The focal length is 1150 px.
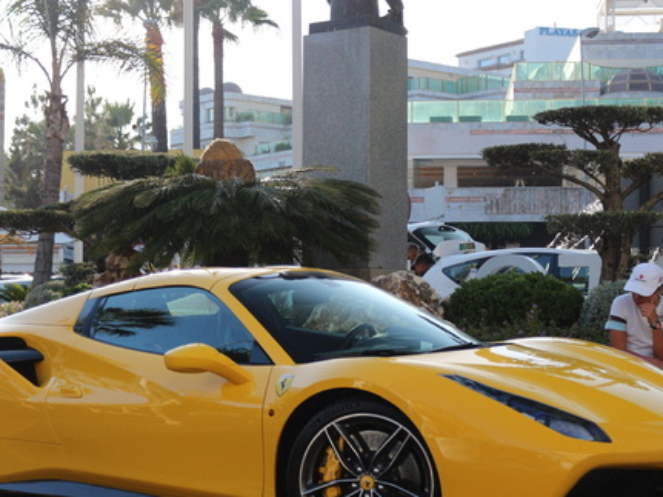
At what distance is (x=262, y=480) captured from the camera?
5064 millimetres

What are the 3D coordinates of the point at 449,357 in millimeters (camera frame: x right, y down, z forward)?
(533, 492, 5201)

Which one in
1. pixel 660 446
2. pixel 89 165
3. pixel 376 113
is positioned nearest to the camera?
pixel 660 446

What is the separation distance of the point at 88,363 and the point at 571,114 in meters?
8.03

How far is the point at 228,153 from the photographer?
1167 centimetres

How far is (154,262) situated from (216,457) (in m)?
5.06

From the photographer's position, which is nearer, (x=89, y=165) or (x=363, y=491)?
(x=363, y=491)

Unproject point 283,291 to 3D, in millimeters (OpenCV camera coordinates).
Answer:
(-238, 215, 5738)

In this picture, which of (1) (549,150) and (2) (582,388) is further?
(1) (549,150)

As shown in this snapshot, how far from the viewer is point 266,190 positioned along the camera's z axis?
1013cm

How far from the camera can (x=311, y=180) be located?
10.7 metres

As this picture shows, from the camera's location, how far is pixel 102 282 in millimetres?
13153

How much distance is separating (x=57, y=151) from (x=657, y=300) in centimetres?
1380

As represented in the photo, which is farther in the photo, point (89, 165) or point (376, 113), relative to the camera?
point (89, 165)

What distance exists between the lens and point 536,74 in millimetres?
53838

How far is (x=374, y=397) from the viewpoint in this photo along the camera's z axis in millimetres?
4870

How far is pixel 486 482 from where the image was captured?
14.8 feet

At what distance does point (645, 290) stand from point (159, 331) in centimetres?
321

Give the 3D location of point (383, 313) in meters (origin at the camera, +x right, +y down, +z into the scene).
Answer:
(0.26, 0.32, 5.80)

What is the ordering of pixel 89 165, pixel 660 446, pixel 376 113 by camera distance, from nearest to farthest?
pixel 660 446 → pixel 376 113 → pixel 89 165

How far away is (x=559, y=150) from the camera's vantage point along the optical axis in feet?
40.0

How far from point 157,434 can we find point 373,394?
3.74 ft

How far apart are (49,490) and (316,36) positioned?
7.67 metres
